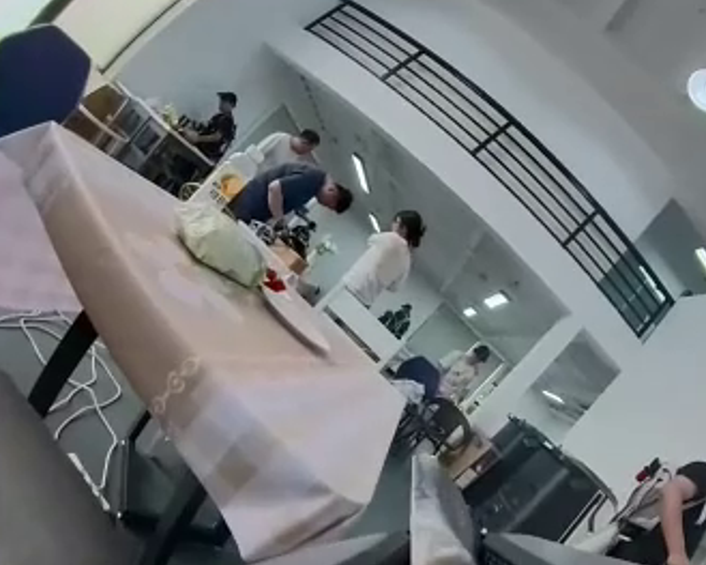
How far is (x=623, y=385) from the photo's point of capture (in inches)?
100.76

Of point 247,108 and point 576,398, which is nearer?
point 576,398

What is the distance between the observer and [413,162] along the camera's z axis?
379.2 centimetres

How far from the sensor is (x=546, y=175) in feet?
11.43

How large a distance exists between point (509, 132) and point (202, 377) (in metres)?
4.39

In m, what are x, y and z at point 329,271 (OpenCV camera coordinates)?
(-0.378, -0.174, 5.473)

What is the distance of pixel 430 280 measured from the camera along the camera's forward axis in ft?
17.19

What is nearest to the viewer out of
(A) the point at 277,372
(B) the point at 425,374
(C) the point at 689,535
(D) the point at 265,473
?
(D) the point at 265,473

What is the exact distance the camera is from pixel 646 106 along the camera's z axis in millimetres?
2896

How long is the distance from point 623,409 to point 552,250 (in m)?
1.93

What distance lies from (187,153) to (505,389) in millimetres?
3945

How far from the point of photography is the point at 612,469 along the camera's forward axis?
1.82 meters

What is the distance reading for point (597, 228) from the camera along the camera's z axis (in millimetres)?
3256

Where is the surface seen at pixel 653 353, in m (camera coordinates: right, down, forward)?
(3.268, 0.588, 2.533)

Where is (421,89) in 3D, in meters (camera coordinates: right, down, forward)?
(0.725, -2.476, 4.014)

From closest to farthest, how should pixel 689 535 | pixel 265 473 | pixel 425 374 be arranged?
pixel 265 473, pixel 689 535, pixel 425 374

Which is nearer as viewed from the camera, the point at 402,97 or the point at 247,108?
the point at 402,97

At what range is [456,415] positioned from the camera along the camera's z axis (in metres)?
2.79

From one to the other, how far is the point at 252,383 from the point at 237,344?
0.235ft

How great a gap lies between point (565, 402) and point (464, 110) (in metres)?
4.15

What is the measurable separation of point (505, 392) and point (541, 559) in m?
3.46

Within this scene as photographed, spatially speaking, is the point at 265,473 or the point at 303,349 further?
the point at 303,349

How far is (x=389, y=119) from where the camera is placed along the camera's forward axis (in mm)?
3841
